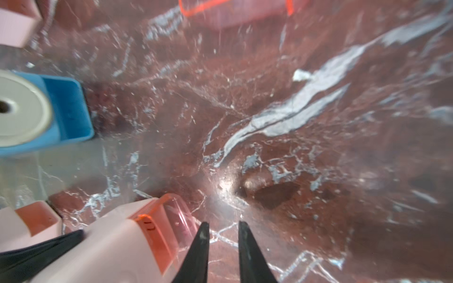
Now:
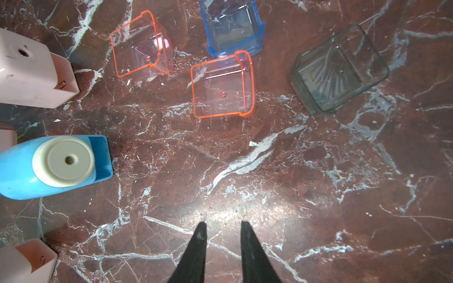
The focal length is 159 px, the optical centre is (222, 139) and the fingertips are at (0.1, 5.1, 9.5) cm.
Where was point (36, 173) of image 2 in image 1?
out of view
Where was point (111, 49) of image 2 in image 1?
out of view
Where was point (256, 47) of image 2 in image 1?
out of view
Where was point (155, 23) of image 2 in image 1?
out of view
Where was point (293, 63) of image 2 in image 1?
out of view
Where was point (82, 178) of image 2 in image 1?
[30, 134]
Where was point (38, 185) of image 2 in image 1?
out of view
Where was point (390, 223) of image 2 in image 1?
out of view
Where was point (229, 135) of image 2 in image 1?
[253, 63]
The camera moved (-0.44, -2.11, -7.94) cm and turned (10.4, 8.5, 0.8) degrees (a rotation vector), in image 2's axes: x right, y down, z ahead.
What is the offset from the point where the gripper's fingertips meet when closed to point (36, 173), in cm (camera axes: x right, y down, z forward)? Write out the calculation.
In image 1: out of view, so can't triangulate
Estimated depth ~ 14.3 cm
Right of the camera ~ -16.8 cm
Down from the camera ~ 2.9 cm
From the fingertips = (right, down, depth) - fingertips = (-16.8, 2.9, 14.3) - (0.1, 5.1, 9.5) = (-16.9, -2.2, 4.8) cm
Between the fingers? no
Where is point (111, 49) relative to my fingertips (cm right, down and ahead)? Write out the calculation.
In image 1: out of view, so can't triangulate
Estimated depth ~ 21.9 cm
Right of the camera ~ -15.3 cm
Down from the camera ~ -11.6 cm
From the fingertips = (right, down, depth) - fingertips = (-15.3, -11.6, 21.9) - (0.1, 5.1, 9.5) = (-15.4, -16.7, 12.4) cm
Between the fingers? no
